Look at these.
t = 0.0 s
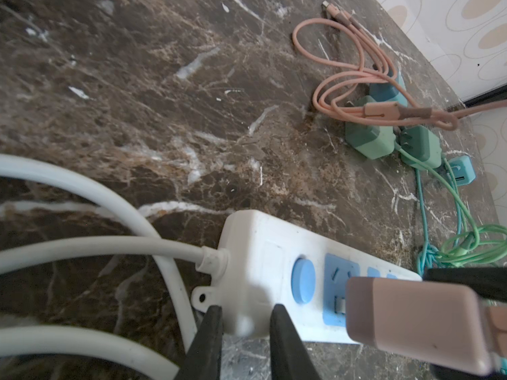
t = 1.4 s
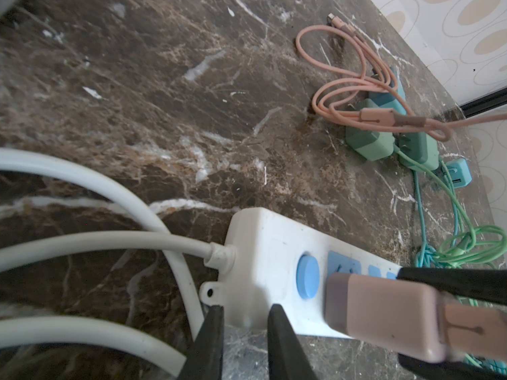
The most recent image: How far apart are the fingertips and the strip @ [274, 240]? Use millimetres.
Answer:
35 mm.
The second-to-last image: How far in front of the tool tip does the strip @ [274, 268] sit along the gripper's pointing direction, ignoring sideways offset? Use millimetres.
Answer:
17 mm.
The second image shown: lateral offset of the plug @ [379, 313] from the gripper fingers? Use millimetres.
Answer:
Right by 57 mm.
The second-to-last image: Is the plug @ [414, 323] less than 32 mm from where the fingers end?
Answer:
No.
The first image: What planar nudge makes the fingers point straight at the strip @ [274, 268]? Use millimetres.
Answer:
Right by 15 mm and up by 11 mm.
